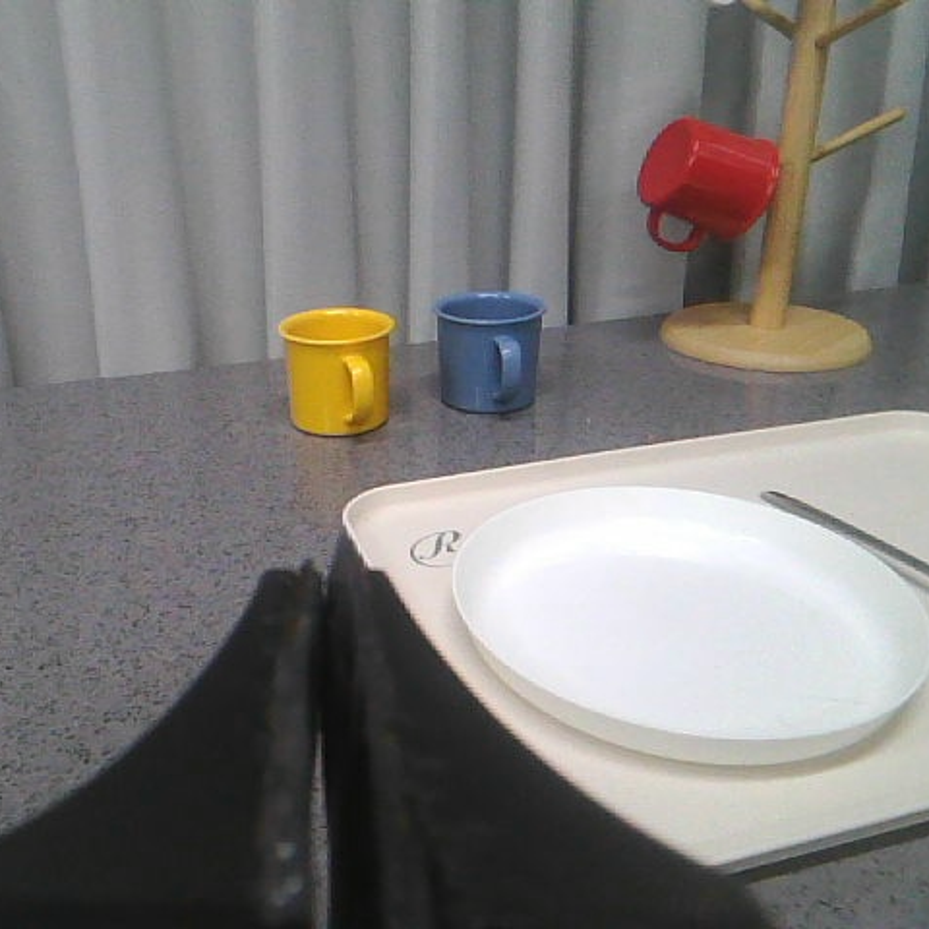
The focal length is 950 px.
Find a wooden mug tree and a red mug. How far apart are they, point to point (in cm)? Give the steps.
Wooden mug tree: pixel (767, 333), depth ≈ 75.8 cm
Red mug: pixel (707, 175), depth ≈ 68.1 cm
Difference in the image plane ≈ 13.2 cm
Depth difference = 75.8 - 68.1 = 7.7 cm
Distance = √(difference in the image plane² + depth difference²) = √(13.2² + 7.7²) = 15.3 cm
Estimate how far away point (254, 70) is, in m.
0.732
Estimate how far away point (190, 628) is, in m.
0.431
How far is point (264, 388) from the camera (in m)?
0.737
